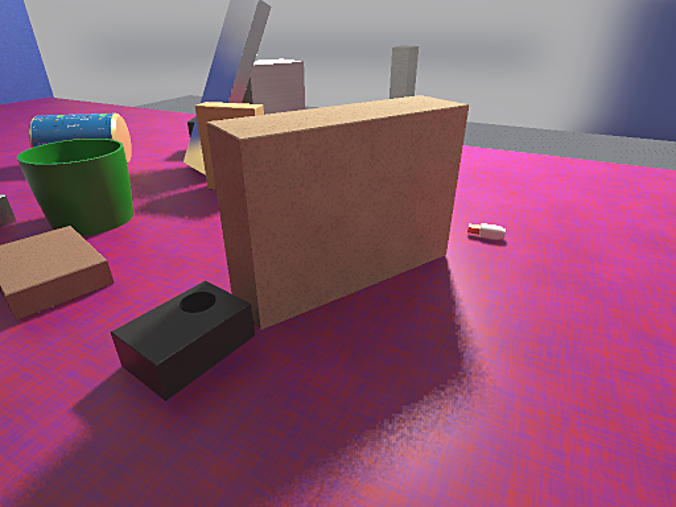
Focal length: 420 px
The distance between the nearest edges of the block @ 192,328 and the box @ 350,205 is 0.6 centimeters.
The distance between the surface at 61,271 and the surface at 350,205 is 22.9 centimeters.
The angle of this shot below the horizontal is 30°.
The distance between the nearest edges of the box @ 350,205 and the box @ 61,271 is 10.3 centimeters.
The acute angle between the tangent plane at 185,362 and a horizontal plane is 90°.
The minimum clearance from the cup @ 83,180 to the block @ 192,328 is 19.2 centimeters.
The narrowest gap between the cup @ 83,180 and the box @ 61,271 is 2.1 centimeters.
